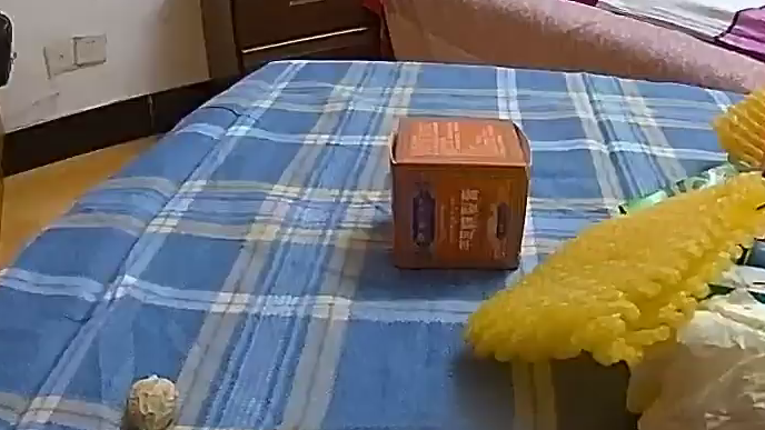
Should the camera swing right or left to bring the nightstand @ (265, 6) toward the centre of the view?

left

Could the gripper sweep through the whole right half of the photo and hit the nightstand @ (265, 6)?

no

